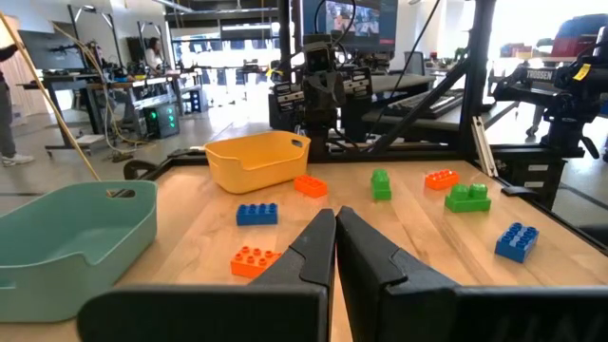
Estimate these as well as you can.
Would the camera flash's light be stronger by the time it reached the small blue studded plastic block near (516, 242) than at the orange studded brick near (440, 180)?
yes
Would it be a mistake to say the orange studded brick near (440, 180) is farther from the camera than the small blue studded plastic block near (516, 242)?
no
